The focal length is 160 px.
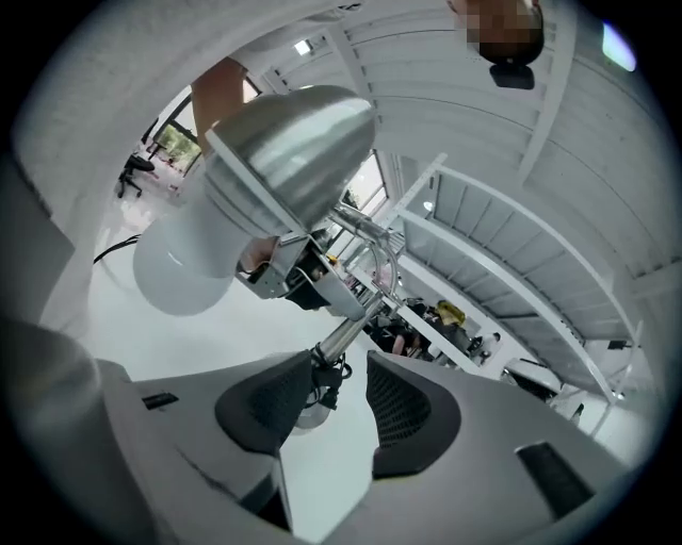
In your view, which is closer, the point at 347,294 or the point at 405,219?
the point at 347,294

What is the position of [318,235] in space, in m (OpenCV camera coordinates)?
(-0.030, -0.046, 0.201)

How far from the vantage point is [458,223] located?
3.557 ft

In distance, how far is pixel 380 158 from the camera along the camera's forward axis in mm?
4773

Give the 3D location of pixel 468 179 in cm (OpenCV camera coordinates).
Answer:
(71.6, -52.4, 69.5)

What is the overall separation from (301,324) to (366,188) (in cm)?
605.5

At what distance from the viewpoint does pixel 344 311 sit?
201mm

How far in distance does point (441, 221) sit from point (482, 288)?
70.1cm

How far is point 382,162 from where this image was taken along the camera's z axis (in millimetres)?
4961

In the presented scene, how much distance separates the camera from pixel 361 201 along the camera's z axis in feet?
18.891

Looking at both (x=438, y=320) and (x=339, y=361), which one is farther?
(x=438, y=320)

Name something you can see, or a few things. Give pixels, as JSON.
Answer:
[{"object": "white bulb", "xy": [182, 271]}]

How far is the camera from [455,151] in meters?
1.292

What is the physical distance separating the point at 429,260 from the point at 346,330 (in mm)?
1106

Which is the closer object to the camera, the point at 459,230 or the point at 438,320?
the point at 438,320

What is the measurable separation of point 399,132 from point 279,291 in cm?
248.3

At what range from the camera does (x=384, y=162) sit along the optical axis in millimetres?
4888

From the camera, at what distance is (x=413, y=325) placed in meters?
0.655
